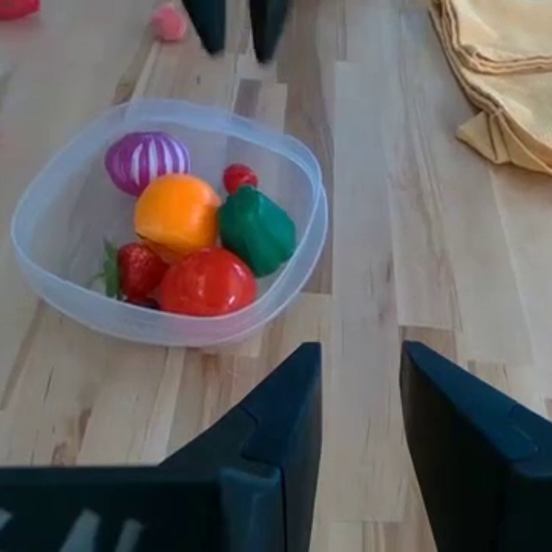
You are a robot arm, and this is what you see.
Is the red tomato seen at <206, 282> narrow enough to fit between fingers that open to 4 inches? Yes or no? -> Yes.
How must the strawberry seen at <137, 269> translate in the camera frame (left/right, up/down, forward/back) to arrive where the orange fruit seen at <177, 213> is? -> Right 1.0 inches; up 1.3 inches; back 0.1 inches.
